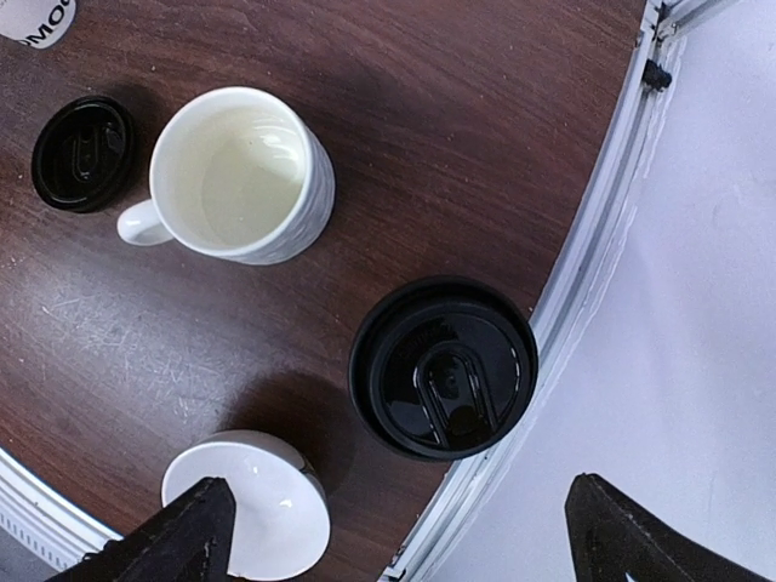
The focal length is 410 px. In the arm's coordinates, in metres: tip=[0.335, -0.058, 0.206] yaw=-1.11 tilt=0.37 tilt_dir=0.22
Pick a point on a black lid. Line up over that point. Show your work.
Black lid: pixel (85, 148)
Going straight down, the gripper lands at: (382, 408)
Gap right in the picture ≈ -0.219 m
Gap up in the picture ≈ 0.158 m
Picture right, in the arm's axes = (cos(yaw), sin(yaw)) = (cos(-1.11), sin(-1.11)) = (0.445, -0.896)
Picture up, in the arm's axes = (-sin(yaw), cos(yaw)) = (0.896, 0.445)
Move = gap right × picture right + gap up × picture up = -0.219 × (0.445, -0.896) + 0.158 × (0.896, 0.445) = (0.044, 0.267) m
Goal = tip + move = (0.335, -0.058) + (0.044, 0.267) = (0.379, 0.209) m
Length of the move = √(0.044² + 0.267²) = 0.271 m
Already lined up (within 0.02 m)? 0.271 ≥ 0.02, so no
